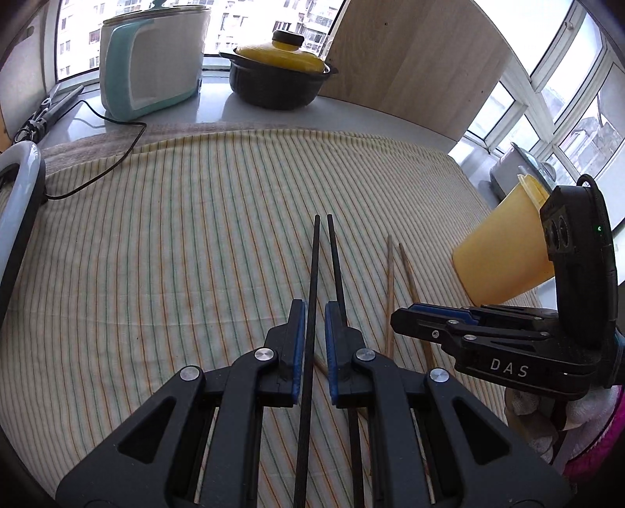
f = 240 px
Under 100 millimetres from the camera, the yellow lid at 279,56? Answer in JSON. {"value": false}
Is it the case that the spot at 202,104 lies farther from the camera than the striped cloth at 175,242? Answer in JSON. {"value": true}
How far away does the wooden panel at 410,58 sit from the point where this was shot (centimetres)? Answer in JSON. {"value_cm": 38}
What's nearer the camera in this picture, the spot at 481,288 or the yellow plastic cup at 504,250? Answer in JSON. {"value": "yellow plastic cup at 504,250"}
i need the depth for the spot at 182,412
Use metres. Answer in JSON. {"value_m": 0.05}
